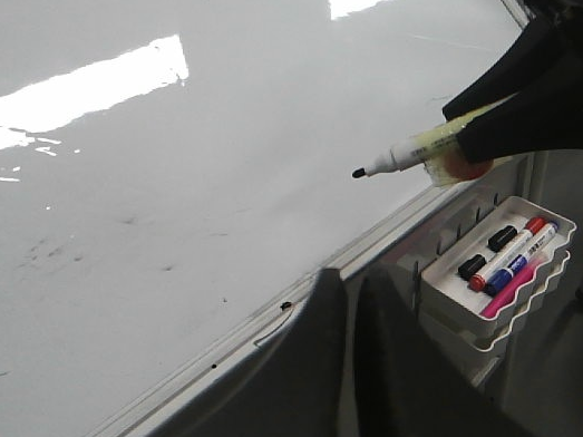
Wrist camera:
**Looking at this frame, how far are the fingertips from the marker tray at (457, 307)?**
roughly 18 in

